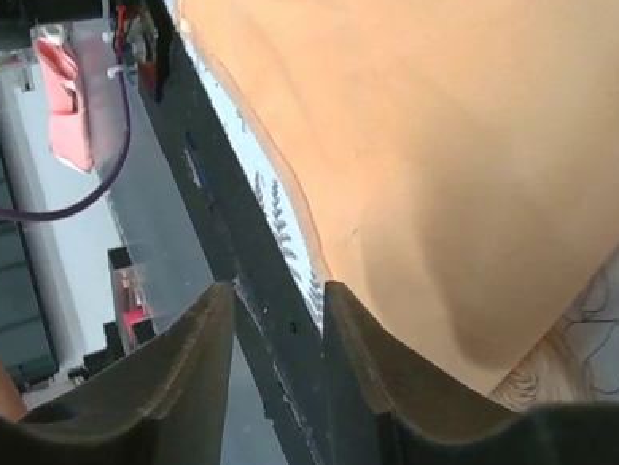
sensor-to-spot at column 502, row 166 distance (millimetres) = 135
which farther the spot at column 436, row 222 vs the spot at column 58, row 282 = spot at column 58, row 282
camera-to-spot at column 177, row 74 distance (millimetres) = 373
the spot at column 7, row 120 range from camera (millimetres) = 2534
camera range to the spot at column 548, row 78 (millimetres) = 118
